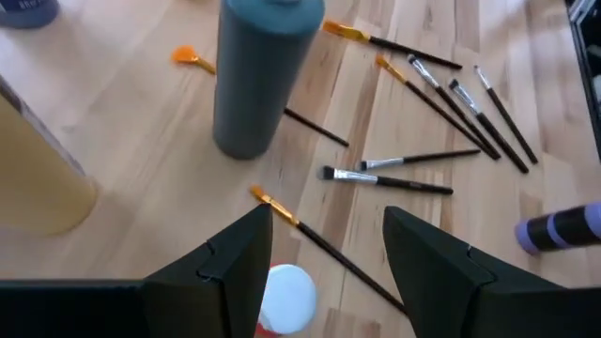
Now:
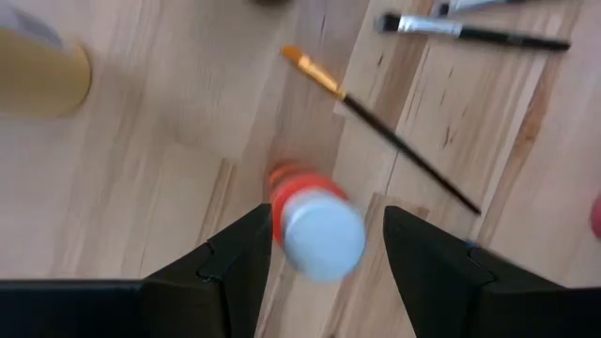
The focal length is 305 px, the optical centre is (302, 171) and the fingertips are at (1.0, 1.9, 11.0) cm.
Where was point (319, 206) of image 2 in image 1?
[285, 268]
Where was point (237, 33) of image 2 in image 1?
[216, 176]
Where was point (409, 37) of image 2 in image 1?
[343, 183]
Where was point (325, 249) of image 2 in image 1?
[288, 298]
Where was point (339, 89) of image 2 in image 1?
[294, 218]
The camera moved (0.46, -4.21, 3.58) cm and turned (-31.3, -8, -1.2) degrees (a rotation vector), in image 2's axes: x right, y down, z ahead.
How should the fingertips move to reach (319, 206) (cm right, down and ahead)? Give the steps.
Match in image 1: (285, 268)
Lens distortion: small
With the camera's turn undone = (285, 268) rotated by (31.3, 8, 1.2) degrees = (328, 97)
Parallax in y = 97 − 206 = -109 px
Pixels from centre = 97 − 171 = -74 px
Depth = (focal length × move down − pixels from centre × move ahead) / parallax = (305 × (-4.21) − (-74) × 3.58) / (-109) = (-1284.05 − (-264.92)) / (-109) = -1019.13 / (-109) = 9.3 cm
Right of the camera = (x − centre x) × depth / focal length = (319 − 302) × 9.3 / 305 = 0.5 cm
Down from the camera = (y − centre y) × depth / focal length = (206 − 171) × 9.3 / 305 = 1.1 cm
From the fingertips = (right, down, depth) − fingertips = (0.5, 1.1, 9.3) − (1.0, 1.9, 11.0) = (-0.5, -0.8, -1.7) cm
If I closed now, would that point be between the fingertips? maybe
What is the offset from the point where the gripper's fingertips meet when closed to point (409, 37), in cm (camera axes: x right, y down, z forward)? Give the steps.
Match in image 1: (343, 183)
Lens distortion: small
With the camera's turn undone = (343, 183) rotated by (31.3, 8, 1.2) degrees = (400, 0)
Parallax in y = 0 − 37 = -37 px
Pixels from centre = 0 − 171 = -171 px
Depth = (focal length × move down − pixels from centre × move ahead) / parallax = (305 × (-4.21) − (-171) × 3.58) / (-37) = (-1284.05 − (-612.18)) / (-37) = -671.87 / (-37) = 18.2 cm
Right of the camera ≈ 6.4 cm
Down from the camera ≈ -8.1 cm
From the fingertips = (right, down, depth) − fingertips = (6.4, -8.1, 18.2) − (1.0, 1.9, 11.0) = (5.4, -10.0, 7.2) cm
If I closed now, would that point be between the fingertips? no
